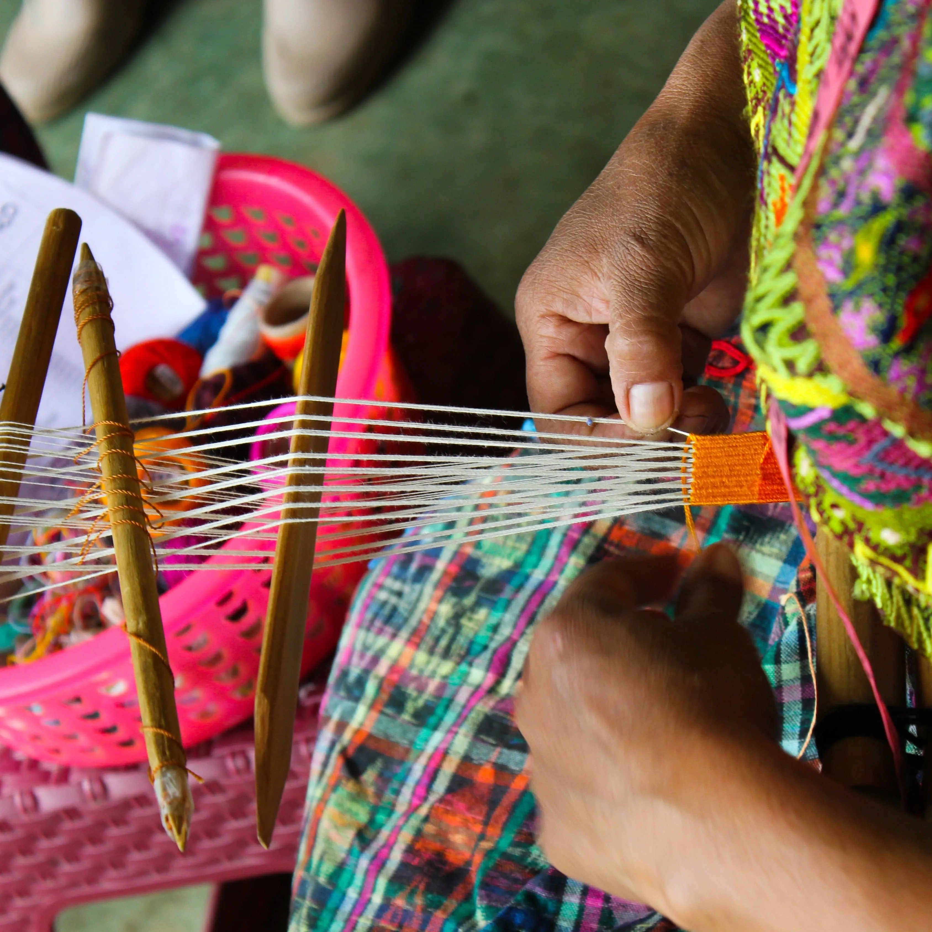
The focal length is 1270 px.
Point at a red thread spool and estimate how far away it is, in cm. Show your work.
Location: (160, 371)
Edge pixels: (119, 369), (198, 373)
Size in the image = √((198 - 119)² + (373 - 369)²) = 79 px
Real size ≈ 4.6 cm
Distance from the camera = focal length × real size / size in the image = 1270 × 4.6 / 79 = 73.9 cm
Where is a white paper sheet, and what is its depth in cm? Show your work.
Location: (151, 177)
Edge pixels: (86, 117), (201, 226)
Size in the image = √((201 - 86)² + (226 - 117)²) = 158 px
Real size ≈ 9.6 cm
Distance from the camera = focal length × real size / size in the image = 1270 × 9.6 / 158 = 77.2 cm
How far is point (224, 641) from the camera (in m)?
0.60
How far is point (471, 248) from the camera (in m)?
1.01
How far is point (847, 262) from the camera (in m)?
0.32
